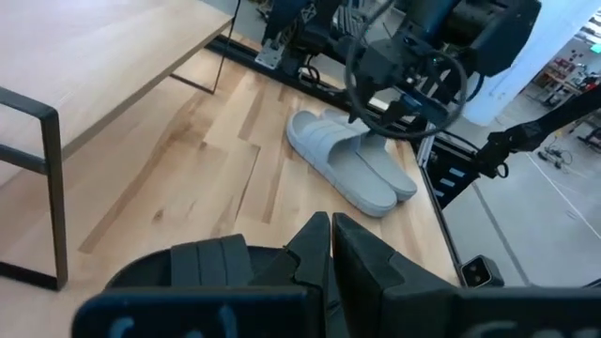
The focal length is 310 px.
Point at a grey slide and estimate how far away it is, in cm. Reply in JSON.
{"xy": [320, 139], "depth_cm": 49.5}
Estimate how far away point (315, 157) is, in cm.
48.6
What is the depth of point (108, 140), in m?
0.379
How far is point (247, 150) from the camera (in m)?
0.468
